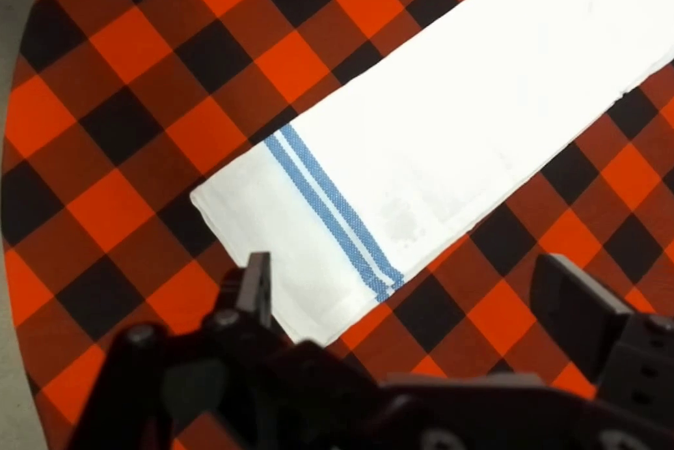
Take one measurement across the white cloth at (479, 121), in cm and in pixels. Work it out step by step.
Actual span ~ 13.9 cm
Opposite edges: (416, 35), (525, 183)
Span in the image = sqrt((525 - 416)**2 + (183 - 35)**2) = 184 px
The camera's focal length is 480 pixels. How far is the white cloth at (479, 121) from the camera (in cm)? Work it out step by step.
Distance from the camera = focal length * actual span / span in the image = 480 * 13.9 / 184 = 36.3 cm
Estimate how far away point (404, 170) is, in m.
0.347
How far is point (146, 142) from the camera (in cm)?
32.4
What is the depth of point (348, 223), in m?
0.337
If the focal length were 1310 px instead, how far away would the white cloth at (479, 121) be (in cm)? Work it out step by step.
Distance from the camera = focal length * actual span / span in the image = 1310 * 13.9 / 184 = 99.0 cm
